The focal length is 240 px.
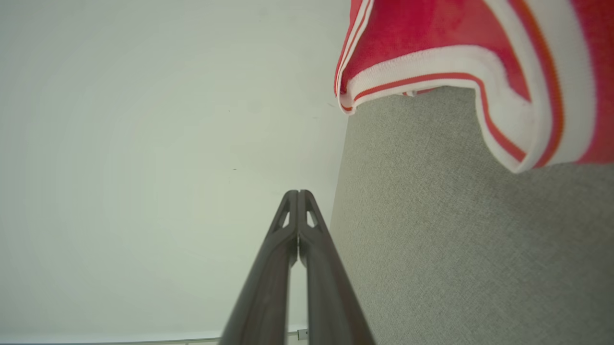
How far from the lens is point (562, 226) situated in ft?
0.318

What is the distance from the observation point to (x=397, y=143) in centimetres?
22.1

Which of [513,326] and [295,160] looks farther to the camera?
[295,160]

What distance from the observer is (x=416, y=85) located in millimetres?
145

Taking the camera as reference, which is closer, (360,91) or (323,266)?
(323,266)

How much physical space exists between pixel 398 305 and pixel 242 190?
525 millimetres

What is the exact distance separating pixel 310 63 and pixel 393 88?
1.328 feet

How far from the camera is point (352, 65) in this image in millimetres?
157

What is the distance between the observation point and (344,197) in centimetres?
39.1

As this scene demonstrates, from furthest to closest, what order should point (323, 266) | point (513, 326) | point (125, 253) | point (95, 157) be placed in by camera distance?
point (125, 253)
point (95, 157)
point (513, 326)
point (323, 266)

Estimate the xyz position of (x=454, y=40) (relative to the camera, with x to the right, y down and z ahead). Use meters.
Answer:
(0.078, -0.070, 0.121)

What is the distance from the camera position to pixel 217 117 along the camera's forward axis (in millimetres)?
556

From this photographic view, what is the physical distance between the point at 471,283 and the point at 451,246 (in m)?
0.024

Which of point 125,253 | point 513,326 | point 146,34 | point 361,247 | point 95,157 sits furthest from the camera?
point 125,253

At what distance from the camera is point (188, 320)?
874 mm

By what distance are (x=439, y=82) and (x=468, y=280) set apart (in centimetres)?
12.4

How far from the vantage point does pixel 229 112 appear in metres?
0.554

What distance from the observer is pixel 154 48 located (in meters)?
0.470

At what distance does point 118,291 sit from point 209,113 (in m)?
0.738

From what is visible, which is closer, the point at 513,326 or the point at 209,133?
the point at 513,326

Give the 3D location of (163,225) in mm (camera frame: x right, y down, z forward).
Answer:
(-421, 158, 693)

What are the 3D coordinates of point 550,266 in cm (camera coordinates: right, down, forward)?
(11.2, 4.3, 10.2)

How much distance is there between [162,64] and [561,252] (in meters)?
0.627
